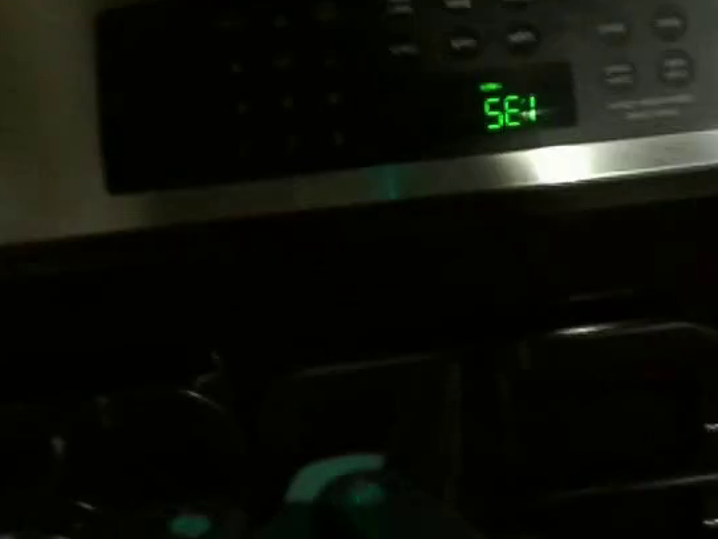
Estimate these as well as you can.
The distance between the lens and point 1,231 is 42.0 cm.
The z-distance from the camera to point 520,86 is 41.3 cm.
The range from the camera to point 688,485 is 40.9 cm.
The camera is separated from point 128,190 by 41.9 cm.
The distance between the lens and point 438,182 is 41.1 cm.
